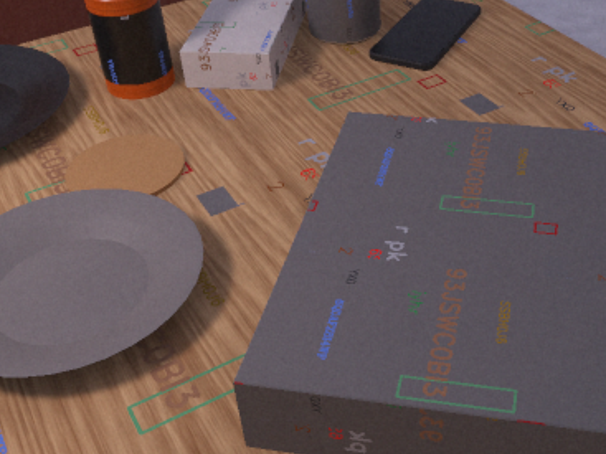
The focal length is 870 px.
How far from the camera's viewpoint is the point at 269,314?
501 mm

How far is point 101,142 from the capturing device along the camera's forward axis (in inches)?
29.58

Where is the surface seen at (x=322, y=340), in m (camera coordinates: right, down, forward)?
(0.011, 0.062, 0.481)

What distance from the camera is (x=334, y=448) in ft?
1.575

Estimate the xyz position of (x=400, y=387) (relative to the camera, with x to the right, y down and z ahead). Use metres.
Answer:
(0.051, 0.083, 0.451)

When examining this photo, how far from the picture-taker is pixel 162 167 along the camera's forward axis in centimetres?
71.5

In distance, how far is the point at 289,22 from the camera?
0.854m

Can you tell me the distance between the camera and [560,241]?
0.525 m

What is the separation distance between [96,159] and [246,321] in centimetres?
23.5

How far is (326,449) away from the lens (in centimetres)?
48.3

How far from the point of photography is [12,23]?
1157 millimetres

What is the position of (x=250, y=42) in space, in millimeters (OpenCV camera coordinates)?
(-48, -170, 799)

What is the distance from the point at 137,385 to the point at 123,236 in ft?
0.458

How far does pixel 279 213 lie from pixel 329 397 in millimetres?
232

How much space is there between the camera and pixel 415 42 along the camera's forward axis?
0.839m
